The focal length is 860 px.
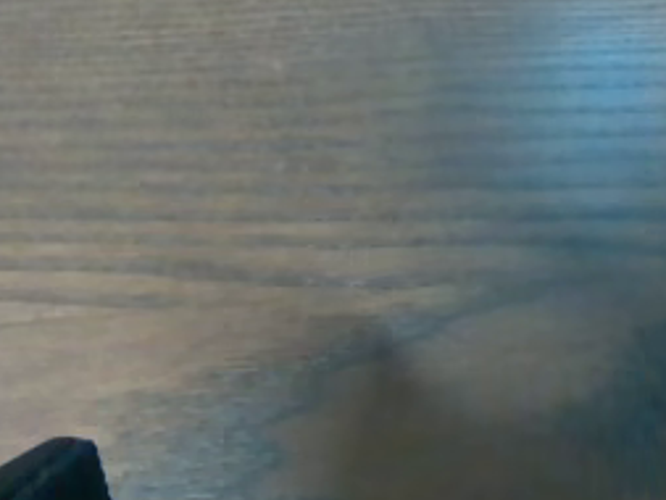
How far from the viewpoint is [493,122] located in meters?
0.216

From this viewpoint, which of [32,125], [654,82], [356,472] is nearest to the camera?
[356,472]

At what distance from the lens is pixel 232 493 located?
0.637 ft

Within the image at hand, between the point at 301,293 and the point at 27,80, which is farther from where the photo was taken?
the point at 27,80

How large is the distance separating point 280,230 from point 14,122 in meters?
0.081

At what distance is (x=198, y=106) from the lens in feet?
0.766

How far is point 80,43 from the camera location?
0.248 meters

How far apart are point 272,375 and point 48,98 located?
0.333ft

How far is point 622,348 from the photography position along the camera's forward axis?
7.42 inches

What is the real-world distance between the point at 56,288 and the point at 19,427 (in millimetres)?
33

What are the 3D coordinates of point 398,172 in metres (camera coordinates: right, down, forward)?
(0.017, -0.020, 0.216)

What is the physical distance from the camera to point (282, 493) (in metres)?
0.192

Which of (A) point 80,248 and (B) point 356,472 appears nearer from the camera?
(B) point 356,472

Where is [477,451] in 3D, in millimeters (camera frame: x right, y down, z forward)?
(32, 43, 187)

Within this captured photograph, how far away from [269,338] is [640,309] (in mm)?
86

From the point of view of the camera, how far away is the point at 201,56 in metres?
0.240

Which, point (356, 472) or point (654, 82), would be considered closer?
point (356, 472)

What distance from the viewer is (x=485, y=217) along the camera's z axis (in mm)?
206

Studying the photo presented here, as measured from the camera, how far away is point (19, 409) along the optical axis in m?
0.210

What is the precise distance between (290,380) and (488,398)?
0.045m

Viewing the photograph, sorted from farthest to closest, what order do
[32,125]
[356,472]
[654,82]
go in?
[32,125], [654,82], [356,472]

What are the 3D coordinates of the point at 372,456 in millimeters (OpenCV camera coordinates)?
(9, 44, 191)

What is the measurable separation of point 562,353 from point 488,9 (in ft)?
0.324
